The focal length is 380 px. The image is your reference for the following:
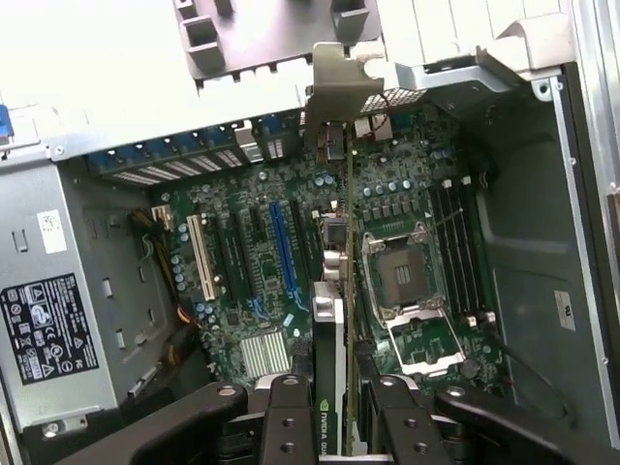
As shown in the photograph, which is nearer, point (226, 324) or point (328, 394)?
point (328, 394)

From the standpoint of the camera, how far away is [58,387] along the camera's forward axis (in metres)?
0.246

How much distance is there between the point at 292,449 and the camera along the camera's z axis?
0.249ft

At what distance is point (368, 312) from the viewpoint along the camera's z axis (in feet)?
1.311

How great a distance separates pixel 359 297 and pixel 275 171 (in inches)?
6.16

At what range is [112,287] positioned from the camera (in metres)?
0.279

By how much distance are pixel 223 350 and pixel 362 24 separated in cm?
36.2

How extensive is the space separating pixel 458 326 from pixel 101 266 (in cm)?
34.3

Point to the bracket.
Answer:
(339, 82)

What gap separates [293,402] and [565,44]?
0.282 meters

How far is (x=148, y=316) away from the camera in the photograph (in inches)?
13.07

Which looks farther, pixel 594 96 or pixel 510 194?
pixel 594 96

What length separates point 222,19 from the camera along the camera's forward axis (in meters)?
0.397

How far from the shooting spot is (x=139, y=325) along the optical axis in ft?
1.014

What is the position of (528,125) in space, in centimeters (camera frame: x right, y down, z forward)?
(16.4, -8.4, 28.3)

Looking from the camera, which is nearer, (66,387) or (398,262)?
(66,387)

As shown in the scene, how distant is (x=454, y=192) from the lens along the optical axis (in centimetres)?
39.0

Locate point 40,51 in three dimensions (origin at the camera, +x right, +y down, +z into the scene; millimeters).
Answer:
(-283, -195, 397)
